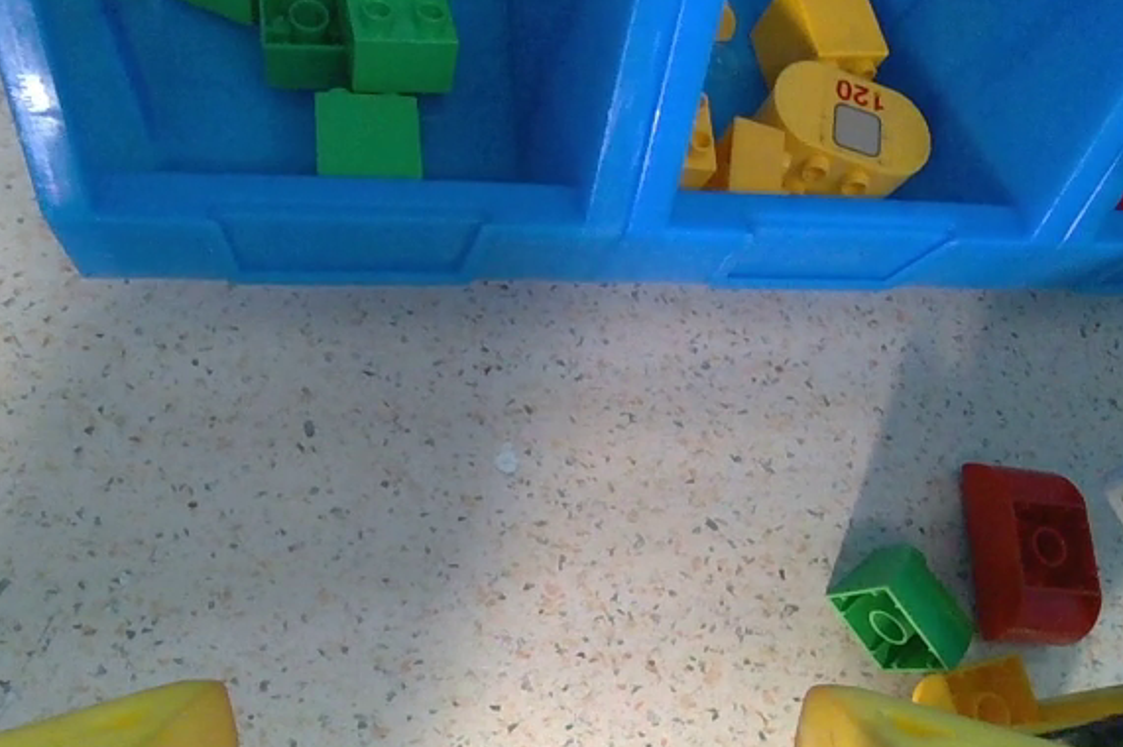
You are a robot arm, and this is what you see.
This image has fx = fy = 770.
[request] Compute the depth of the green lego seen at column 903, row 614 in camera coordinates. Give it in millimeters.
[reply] About 238mm.
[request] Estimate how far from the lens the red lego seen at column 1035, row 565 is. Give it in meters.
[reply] About 0.256m.
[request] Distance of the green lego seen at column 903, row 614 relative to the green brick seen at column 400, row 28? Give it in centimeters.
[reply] About 24.0cm.
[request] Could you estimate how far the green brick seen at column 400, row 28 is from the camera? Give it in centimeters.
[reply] About 23.4cm.
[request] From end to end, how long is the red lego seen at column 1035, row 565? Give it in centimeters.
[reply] About 5.8cm.
